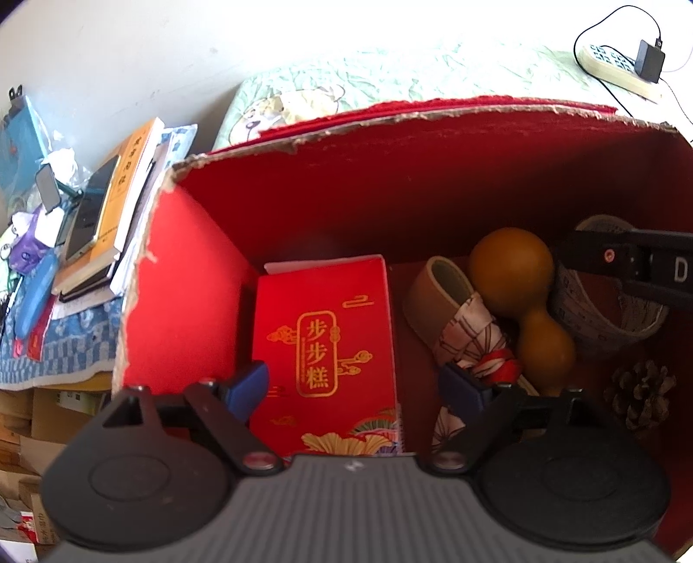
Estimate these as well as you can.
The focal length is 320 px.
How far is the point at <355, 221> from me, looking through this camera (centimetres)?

17.8 cm

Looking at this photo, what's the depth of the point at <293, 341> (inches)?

6.7 in

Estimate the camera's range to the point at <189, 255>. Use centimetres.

14.3 cm

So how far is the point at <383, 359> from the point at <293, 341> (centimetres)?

4.9 cm

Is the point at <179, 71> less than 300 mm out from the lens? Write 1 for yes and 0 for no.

0

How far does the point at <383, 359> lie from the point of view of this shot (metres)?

0.157 m

